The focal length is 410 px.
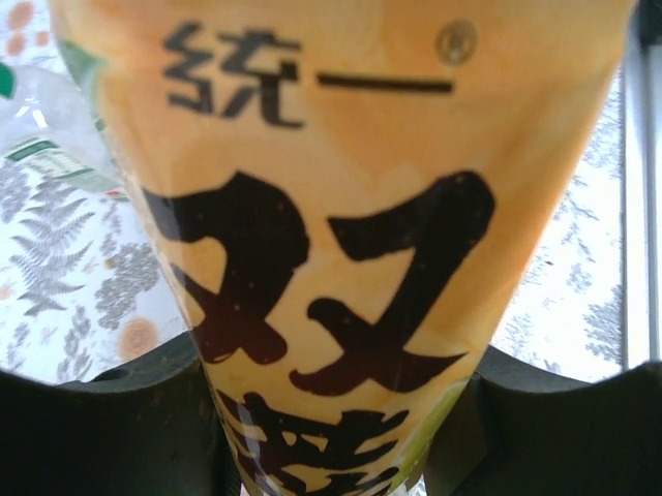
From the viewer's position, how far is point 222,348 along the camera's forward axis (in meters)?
0.065

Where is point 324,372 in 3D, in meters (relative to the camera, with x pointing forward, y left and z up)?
(0.062, 0.000, -0.019)

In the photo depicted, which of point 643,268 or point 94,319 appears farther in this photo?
point 94,319

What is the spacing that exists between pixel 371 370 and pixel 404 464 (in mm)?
40

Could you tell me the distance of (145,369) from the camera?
7.8 centimetres

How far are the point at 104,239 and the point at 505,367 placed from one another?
1.315ft

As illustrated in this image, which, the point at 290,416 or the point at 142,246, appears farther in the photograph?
the point at 142,246

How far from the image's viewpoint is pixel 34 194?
0.423 metres

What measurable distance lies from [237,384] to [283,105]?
0.159 ft

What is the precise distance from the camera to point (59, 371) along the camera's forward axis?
374 mm

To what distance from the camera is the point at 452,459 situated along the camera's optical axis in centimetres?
8.4

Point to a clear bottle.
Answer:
[41, 134]

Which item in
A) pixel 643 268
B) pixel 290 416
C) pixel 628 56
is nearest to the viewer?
pixel 290 416

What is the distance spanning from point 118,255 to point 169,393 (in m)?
0.359

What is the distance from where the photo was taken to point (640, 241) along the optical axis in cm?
28.4

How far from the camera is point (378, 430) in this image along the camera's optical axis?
73 mm

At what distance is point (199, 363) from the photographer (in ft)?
0.270

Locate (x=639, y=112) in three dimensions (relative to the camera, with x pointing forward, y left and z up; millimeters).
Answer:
(301, -234, 103)
